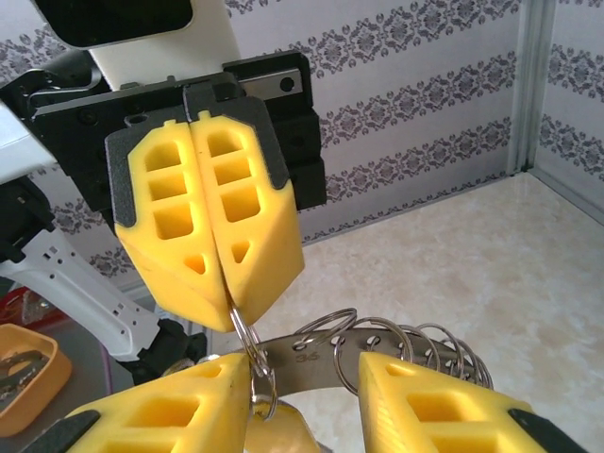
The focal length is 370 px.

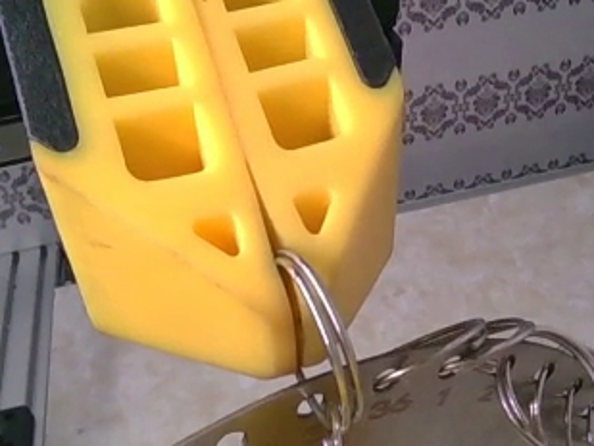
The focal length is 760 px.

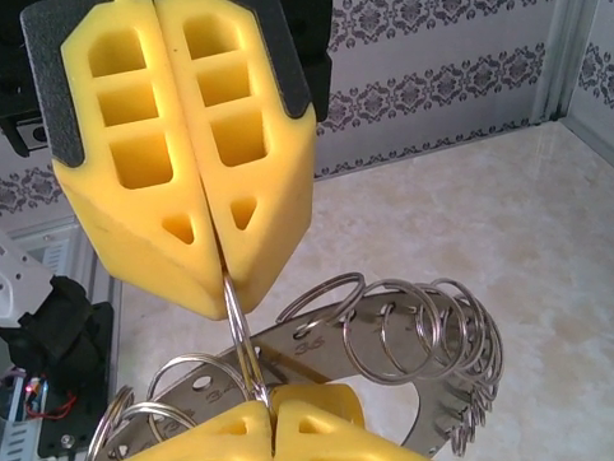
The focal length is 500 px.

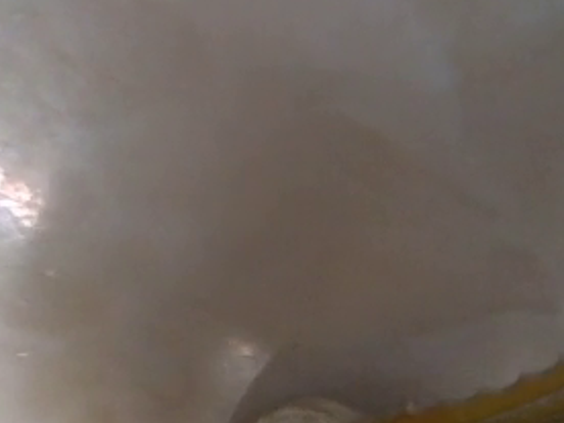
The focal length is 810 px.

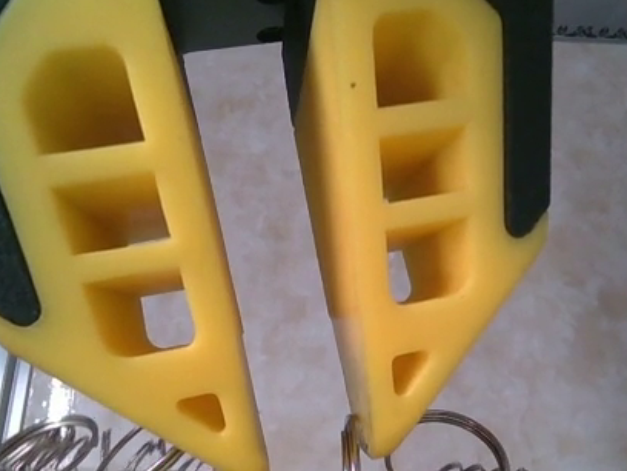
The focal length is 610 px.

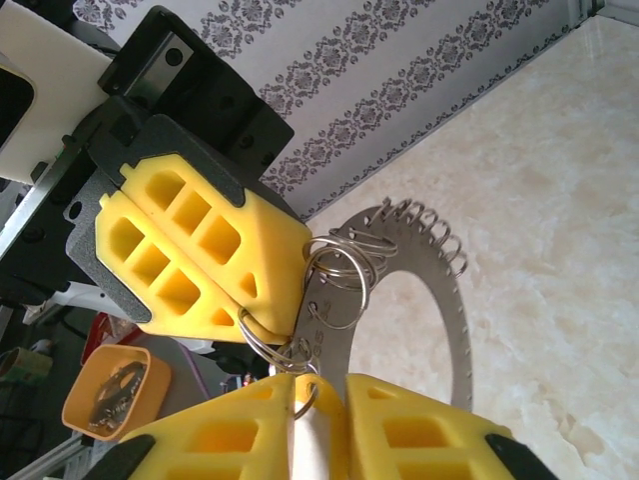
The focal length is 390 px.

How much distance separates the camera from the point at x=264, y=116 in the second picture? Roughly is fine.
10 centimeters
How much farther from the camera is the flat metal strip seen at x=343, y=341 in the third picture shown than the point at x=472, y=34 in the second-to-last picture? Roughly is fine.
8 centimeters
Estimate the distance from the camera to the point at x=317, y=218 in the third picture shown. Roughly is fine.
73 centimeters
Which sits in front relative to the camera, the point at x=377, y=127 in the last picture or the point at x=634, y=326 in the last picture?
the point at x=634, y=326 in the last picture
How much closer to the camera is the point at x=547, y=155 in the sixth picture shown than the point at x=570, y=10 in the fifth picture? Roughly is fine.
22 centimeters
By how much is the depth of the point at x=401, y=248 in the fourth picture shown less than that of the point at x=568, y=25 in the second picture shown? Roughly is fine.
70 centimeters
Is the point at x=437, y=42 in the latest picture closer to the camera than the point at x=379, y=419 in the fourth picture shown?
no
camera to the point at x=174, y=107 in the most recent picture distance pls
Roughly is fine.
14 centimeters
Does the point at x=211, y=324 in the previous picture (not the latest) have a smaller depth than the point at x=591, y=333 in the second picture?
yes
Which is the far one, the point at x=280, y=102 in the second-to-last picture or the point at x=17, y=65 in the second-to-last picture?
the point at x=280, y=102 in the second-to-last picture
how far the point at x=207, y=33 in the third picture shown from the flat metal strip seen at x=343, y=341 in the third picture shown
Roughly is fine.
9 centimeters
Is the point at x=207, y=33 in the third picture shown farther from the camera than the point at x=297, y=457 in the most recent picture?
yes
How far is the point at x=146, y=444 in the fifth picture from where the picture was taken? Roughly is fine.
44 centimeters
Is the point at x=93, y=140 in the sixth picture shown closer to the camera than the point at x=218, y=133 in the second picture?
no
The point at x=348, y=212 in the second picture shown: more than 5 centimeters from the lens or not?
yes
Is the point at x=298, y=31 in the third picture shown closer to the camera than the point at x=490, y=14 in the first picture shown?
yes
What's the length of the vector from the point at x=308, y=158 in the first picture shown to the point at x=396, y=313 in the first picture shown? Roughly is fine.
49 centimeters
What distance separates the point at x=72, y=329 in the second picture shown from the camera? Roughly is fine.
74 centimeters
